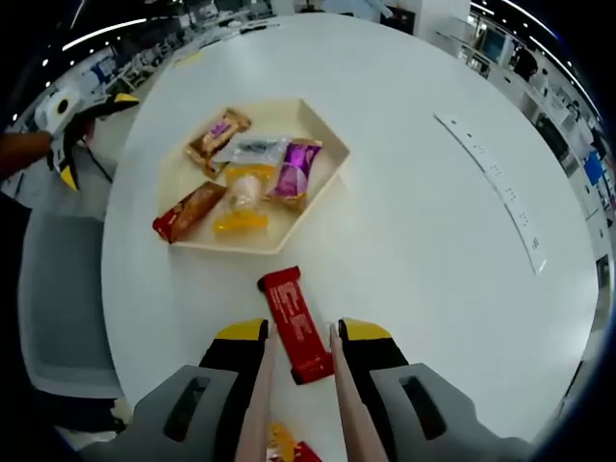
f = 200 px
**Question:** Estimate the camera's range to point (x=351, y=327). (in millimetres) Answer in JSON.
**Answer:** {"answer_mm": 96}

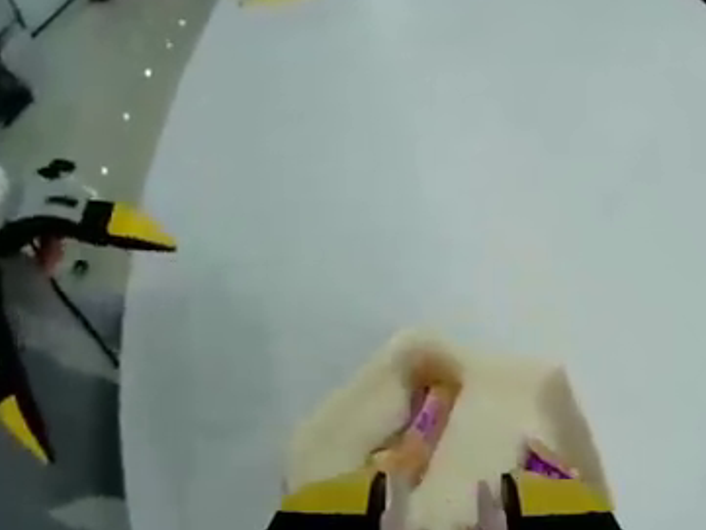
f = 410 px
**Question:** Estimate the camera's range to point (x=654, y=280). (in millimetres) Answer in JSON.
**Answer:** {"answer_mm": 297}

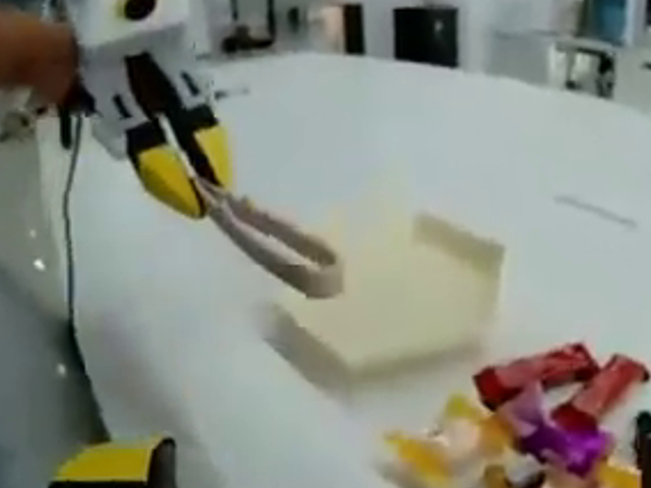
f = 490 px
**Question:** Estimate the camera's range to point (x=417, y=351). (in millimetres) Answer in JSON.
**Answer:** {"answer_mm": 368}

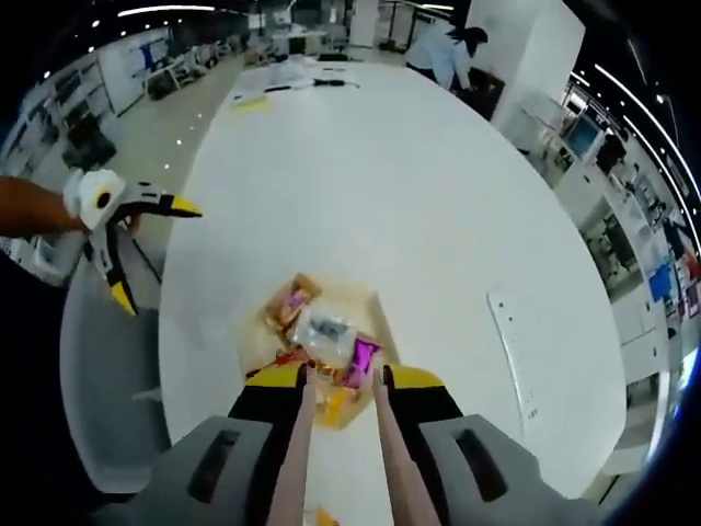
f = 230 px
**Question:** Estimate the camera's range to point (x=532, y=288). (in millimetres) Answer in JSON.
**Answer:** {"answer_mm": 383}

